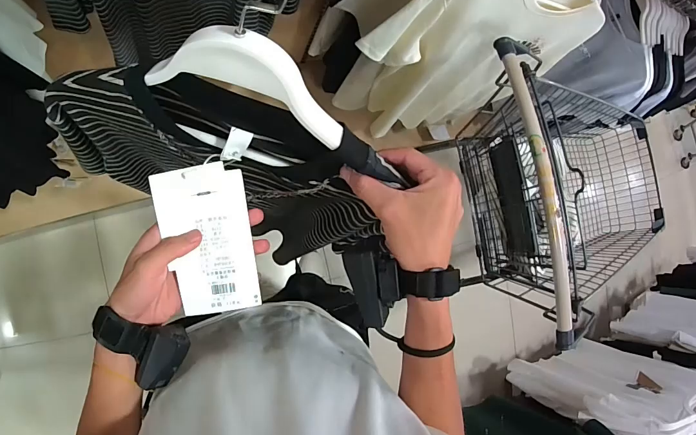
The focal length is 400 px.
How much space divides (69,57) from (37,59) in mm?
262

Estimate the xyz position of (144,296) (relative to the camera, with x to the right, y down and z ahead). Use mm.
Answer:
(-173, 68, 304)

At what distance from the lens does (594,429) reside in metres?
0.79

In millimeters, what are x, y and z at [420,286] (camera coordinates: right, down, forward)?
(60, 55, 316)

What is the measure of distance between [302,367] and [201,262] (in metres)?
0.13

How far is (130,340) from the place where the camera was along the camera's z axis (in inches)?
12.12

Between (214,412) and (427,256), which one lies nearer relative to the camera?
(214,412)

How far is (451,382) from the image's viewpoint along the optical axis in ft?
1.13

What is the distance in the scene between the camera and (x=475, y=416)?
1056 millimetres

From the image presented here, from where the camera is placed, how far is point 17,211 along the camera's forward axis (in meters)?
0.96

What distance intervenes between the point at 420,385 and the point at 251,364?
0.16 meters

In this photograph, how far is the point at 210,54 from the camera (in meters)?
0.25

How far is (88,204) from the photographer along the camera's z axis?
3.529ft

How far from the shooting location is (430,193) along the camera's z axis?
31.7 cm

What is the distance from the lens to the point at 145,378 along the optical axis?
1.016 feet

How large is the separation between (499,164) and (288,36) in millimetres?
736

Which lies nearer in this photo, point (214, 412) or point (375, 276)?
point (214, 412)

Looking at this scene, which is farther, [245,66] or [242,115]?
[242,115]

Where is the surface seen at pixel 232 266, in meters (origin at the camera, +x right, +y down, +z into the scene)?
(-0.105, 0.044, 0.348)

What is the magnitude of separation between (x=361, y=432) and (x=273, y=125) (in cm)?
25.7

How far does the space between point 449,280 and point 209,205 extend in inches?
8.62
